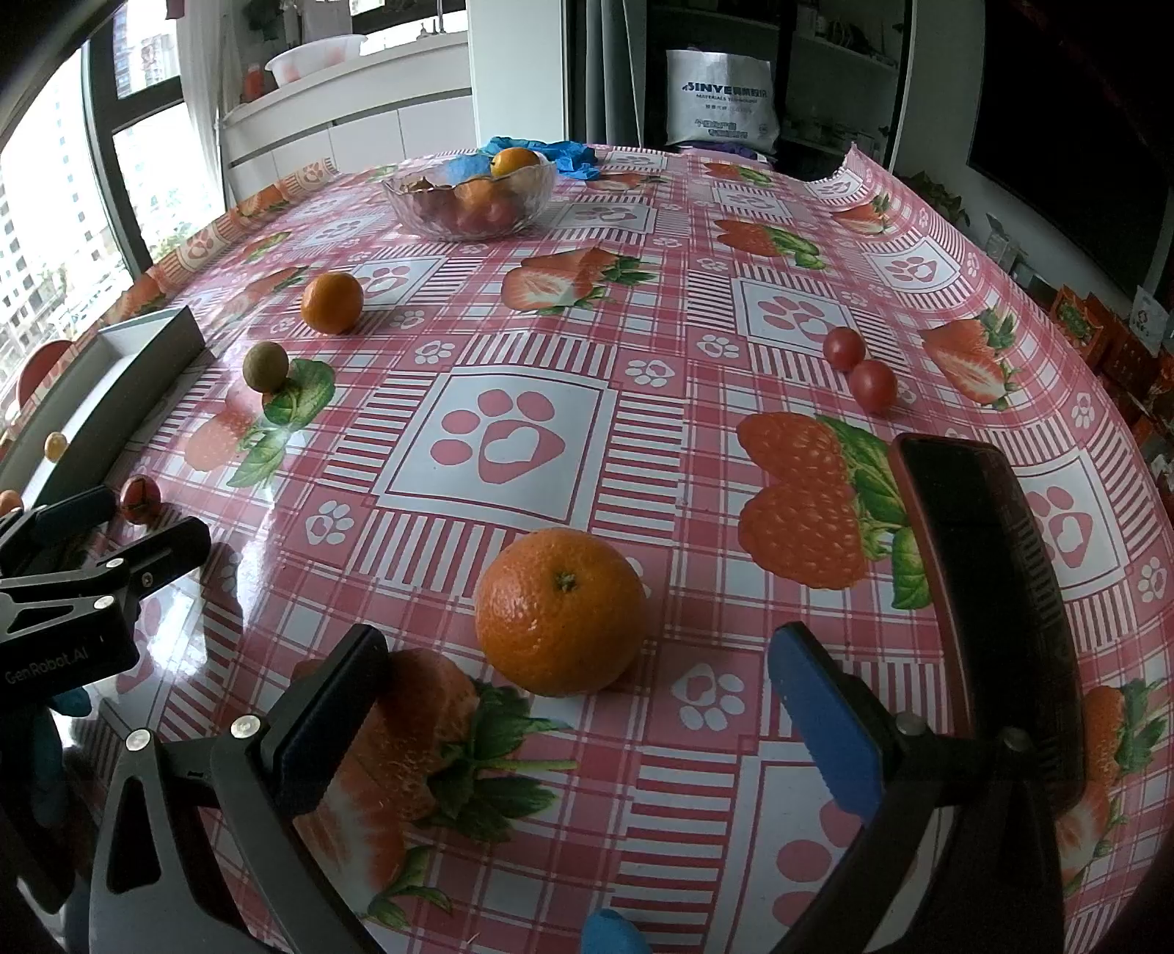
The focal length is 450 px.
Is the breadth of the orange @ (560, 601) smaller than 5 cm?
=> yes
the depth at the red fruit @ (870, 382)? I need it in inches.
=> About 6.1 in from the camera.
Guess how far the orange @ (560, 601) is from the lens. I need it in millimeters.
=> Approximately 90 mm.
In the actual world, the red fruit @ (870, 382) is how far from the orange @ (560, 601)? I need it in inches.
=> I get 6.2 in.
